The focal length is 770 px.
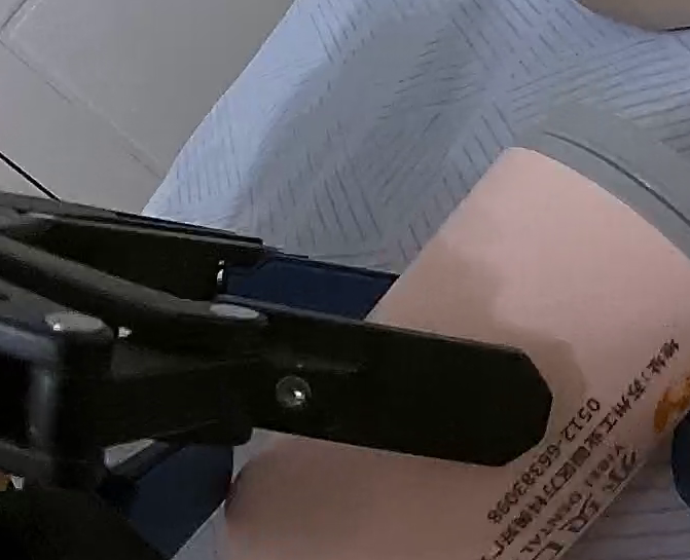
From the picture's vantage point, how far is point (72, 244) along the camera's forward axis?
169mm

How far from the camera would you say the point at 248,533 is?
0.139 m

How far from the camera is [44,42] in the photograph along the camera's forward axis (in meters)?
1.112

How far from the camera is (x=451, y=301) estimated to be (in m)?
0.129

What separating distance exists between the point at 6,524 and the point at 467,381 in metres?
0.068

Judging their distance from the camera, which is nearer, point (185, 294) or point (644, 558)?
point (644, 558)

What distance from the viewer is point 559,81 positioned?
232 mm

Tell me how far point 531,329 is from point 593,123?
4.1 centimetres

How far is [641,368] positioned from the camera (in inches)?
4.77

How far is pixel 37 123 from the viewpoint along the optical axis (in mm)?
1142

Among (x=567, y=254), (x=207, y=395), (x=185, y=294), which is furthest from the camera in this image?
(x=185, y=294)

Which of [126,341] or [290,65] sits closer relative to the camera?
[126,341]

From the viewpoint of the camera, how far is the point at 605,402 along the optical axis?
0.122 metres

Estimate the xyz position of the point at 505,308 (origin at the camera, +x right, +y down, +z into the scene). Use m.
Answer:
(0.026, 0.005, 0.125)

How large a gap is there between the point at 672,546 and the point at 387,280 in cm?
8.6

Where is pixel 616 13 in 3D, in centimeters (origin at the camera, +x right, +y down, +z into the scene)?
(7.9, -7.9, 20.6)

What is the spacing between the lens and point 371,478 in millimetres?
127

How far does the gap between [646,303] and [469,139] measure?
0.137m

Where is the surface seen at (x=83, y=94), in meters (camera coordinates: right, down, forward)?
(-0.431, -0.295, 1.172)

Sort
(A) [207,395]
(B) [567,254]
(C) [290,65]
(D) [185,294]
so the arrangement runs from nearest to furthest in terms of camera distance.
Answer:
(A) [207,395]
(B) [567,254]
(D) [185,294]
(C) [290,65]

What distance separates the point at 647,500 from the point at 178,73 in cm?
122.9

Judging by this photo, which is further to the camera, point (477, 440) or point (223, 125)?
point (223, 125)

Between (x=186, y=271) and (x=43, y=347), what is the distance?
0.102 metres
